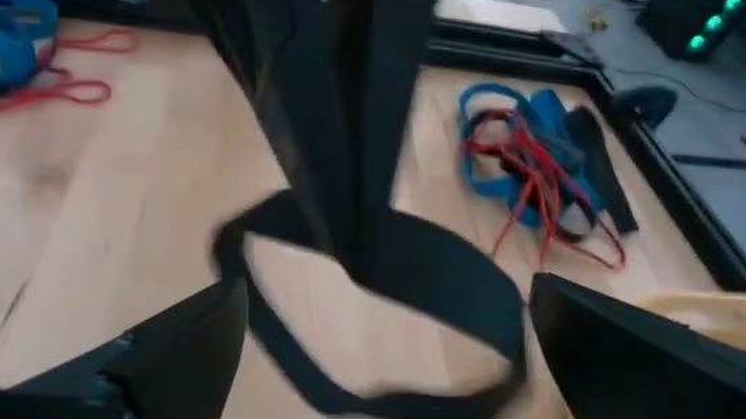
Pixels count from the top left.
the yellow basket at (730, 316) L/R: Right
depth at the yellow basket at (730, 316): 233 mm
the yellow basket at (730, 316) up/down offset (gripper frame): Down: 73 mm
